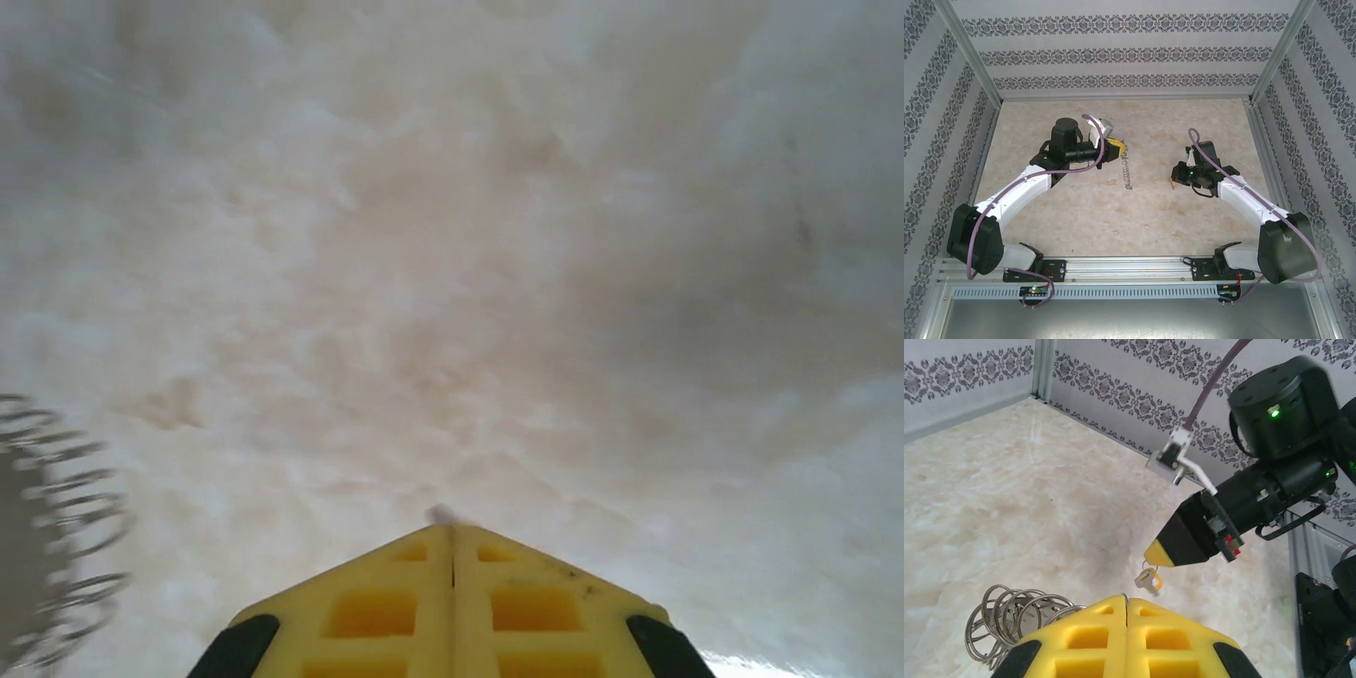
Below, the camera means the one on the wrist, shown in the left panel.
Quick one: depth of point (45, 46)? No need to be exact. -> Its depth is about 36 centimetres.
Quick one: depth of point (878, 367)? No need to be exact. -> Its depth is about 14 centimetres.
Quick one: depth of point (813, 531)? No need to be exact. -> Its depth is about 15 centimetres.
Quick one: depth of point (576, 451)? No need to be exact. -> Its depth is about 18 centimetres.
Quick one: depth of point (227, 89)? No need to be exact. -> Its depth is about 26 centimetres.
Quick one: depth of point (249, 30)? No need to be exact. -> Its depth is about 26 centimetres.
